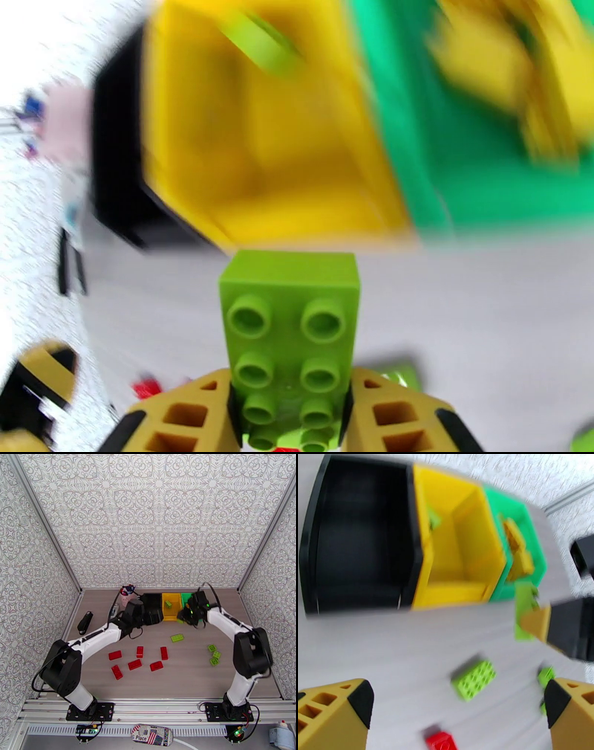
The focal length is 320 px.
The planar move that aligns the end effector with the light green lego at x=290, y=320 is 0.3 centimetres to the left and 3.9 centimetres up.
